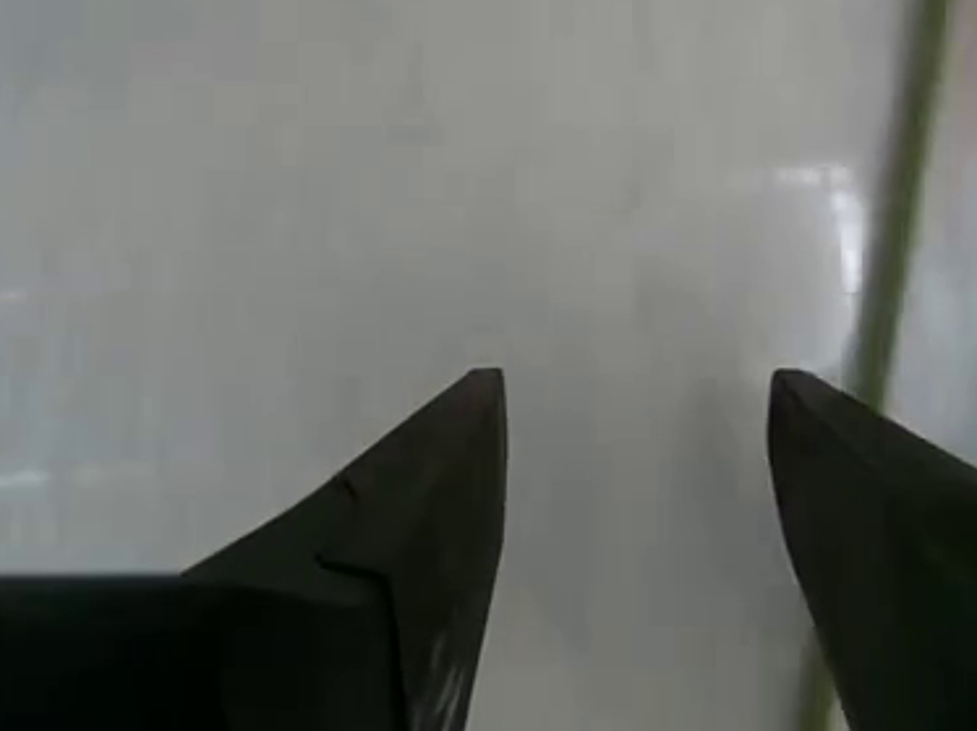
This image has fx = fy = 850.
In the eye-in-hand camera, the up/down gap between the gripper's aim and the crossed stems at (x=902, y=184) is 2.0 cm up.
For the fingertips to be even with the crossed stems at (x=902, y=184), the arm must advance 3.8 cm.
